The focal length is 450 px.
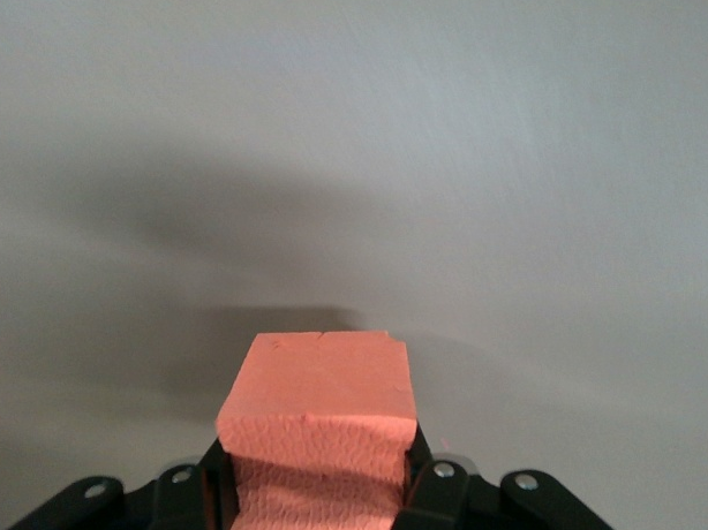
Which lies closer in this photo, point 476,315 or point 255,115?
point 255,115

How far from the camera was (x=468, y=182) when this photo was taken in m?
0.201

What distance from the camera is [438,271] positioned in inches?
8.31

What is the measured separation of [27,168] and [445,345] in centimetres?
20.7

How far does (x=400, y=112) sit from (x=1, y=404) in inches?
9.44

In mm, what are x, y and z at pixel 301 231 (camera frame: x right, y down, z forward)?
(-24, -16, 204)

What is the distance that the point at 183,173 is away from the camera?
7.72 inches

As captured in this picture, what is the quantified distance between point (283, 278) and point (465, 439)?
0.420 ft

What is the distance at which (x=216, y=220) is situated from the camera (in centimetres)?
20.2

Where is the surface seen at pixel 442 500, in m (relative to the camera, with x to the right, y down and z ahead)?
(0.020, 0.054, 0.101)

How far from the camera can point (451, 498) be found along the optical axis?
102 millimetres

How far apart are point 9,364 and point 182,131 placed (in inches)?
5.65

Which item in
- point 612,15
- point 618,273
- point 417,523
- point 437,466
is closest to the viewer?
point 417,523

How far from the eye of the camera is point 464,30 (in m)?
0.185

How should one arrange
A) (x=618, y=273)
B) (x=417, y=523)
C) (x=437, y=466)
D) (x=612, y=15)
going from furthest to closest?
(x=618, y=273) → (x=612, y=15) → (x=437, y=466) → (x=417, y=523)

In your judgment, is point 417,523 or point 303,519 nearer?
point 417,523

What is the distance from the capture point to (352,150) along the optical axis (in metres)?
0.196

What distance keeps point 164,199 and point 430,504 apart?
165 millimetres

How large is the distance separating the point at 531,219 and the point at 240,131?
0.449 ft

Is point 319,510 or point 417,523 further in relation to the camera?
point 319,510

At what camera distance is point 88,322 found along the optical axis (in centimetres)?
21.1

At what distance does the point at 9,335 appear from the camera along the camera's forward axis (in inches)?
8.34

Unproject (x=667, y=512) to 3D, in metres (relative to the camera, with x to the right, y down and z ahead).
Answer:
(0.177, 0.140, 0.250)
